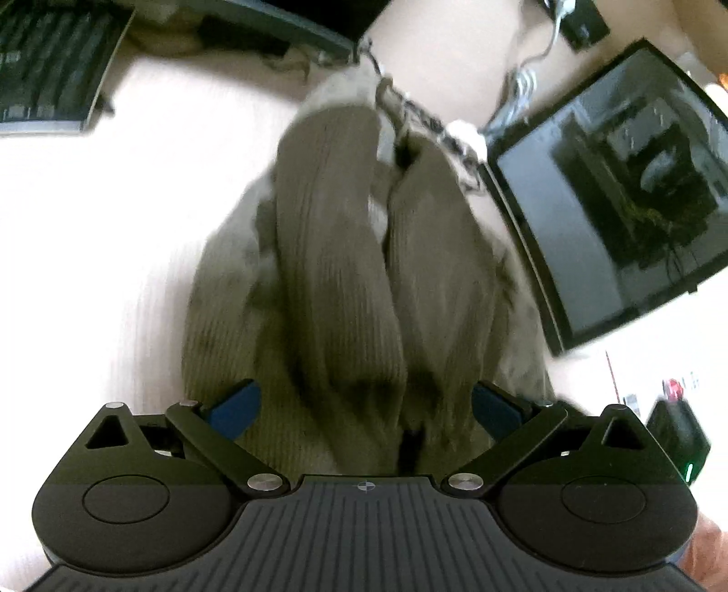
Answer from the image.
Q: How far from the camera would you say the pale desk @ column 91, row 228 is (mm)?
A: 150 millimetres or so.
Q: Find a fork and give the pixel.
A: I'd need a view that shows the fork, and this one doesn't.
